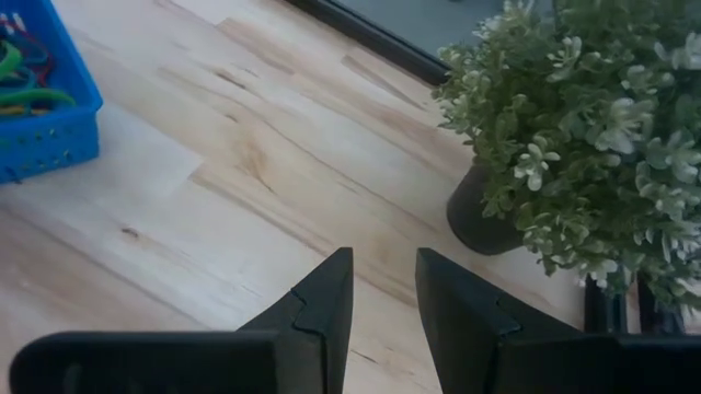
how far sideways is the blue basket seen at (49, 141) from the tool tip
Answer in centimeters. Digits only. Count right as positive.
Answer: -18.6
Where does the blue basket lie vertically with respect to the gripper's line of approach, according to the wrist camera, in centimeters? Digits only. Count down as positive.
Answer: -1.5
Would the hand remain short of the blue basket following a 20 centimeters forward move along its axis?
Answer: No
